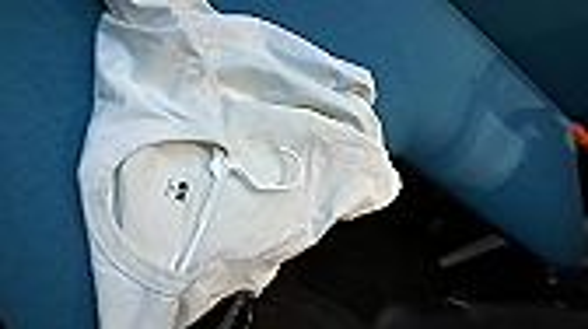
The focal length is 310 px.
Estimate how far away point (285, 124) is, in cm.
44.7
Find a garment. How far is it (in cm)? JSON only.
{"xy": [204, 208], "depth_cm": 36.0}
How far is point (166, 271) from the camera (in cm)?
31.9
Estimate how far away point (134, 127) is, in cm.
34.5
